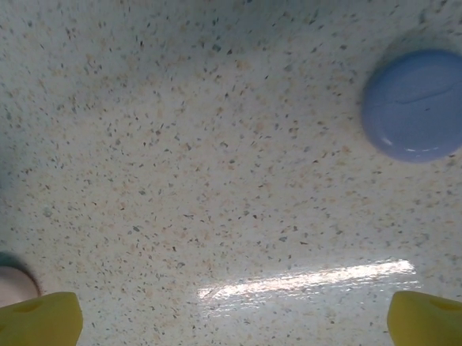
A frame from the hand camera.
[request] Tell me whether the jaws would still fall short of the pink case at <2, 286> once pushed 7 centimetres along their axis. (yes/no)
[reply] Yes.
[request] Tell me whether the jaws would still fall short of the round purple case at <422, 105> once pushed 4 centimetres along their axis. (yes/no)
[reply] Yes.
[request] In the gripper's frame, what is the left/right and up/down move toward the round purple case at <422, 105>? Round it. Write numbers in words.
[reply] Right eight centimetres, up five centimetres.
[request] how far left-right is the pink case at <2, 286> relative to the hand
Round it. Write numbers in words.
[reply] Left eighteen centimetres.
